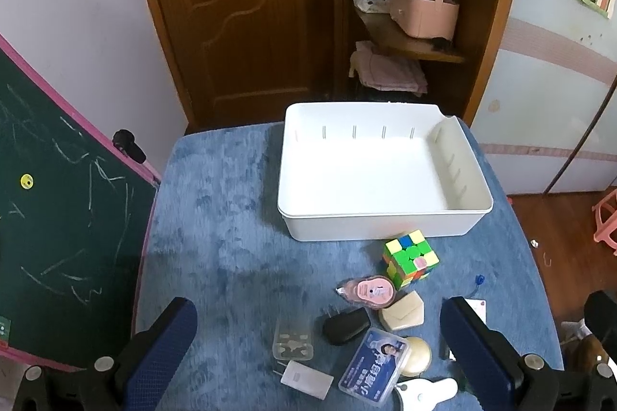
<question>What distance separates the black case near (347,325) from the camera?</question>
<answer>~13.8 in</answer>
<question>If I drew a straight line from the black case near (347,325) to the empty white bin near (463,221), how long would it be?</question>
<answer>~8.7 in</answer>
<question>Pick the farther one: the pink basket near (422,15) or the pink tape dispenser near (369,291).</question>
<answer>the pink basket</answer>
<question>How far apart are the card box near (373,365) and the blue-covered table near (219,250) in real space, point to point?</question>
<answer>~11.1 in</answer>
